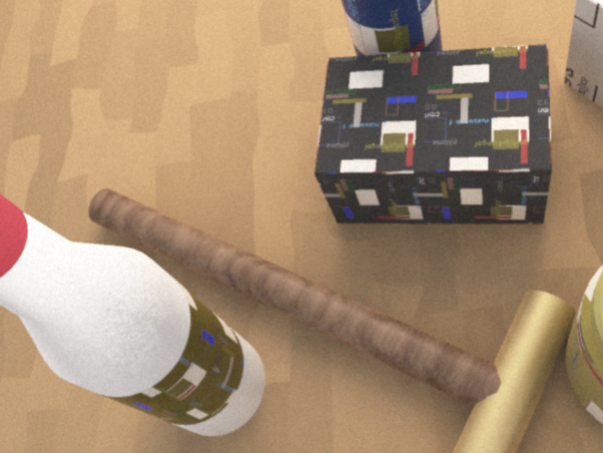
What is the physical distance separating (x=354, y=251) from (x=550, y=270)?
0.112 meters

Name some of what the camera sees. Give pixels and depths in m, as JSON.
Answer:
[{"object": "box", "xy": [437, 136], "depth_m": 0.371}, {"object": "bottle", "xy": [114, 321], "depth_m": 0.263}, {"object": "hammer", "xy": [376, 333], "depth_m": 0.377}]

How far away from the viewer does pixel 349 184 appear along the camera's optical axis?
387mm

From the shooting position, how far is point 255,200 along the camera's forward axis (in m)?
0.458

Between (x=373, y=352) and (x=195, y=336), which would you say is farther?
(x=373, y=352)

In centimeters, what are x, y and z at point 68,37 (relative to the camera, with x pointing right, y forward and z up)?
(-18.7, 56.3, 15.1)

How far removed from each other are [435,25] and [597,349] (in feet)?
0.679

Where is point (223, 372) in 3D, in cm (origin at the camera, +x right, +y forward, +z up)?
(-3.8, 34.5, -7.2)

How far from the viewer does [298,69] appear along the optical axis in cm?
49.4

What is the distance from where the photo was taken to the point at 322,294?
15.54 inches

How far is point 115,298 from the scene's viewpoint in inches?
10.34

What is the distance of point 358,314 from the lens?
1.259 feet

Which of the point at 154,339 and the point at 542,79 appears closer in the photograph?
the point at 154,339

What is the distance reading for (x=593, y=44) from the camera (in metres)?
0.389

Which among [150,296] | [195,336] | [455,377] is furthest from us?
[455,377]

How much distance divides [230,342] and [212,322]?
24 millimetres

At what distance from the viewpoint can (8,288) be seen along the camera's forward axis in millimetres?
224
